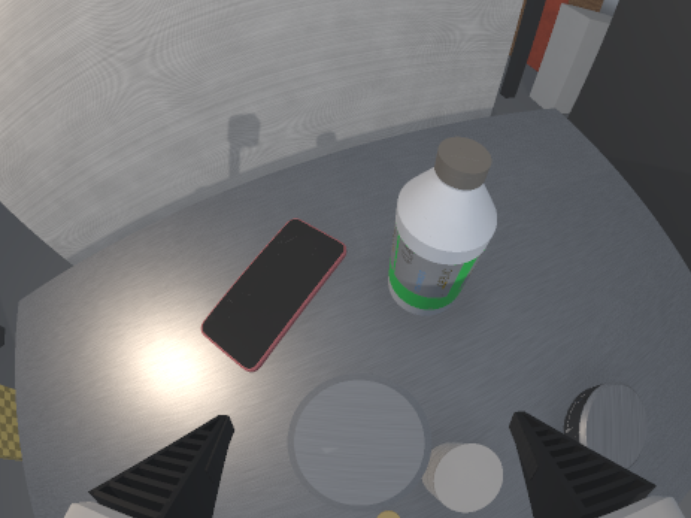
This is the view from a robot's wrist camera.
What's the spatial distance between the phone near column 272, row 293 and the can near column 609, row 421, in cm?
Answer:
31.8 centimetres
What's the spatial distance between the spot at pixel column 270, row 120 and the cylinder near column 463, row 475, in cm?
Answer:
51.2 centimetres
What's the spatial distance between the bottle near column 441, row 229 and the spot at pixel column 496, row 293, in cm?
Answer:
14.4 centimetres
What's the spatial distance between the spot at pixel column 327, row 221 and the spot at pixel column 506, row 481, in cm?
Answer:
29.7 centimetres
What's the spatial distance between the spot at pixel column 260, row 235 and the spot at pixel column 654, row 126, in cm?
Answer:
59.1 centimetres
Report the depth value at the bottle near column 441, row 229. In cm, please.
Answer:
18.5 centimetres
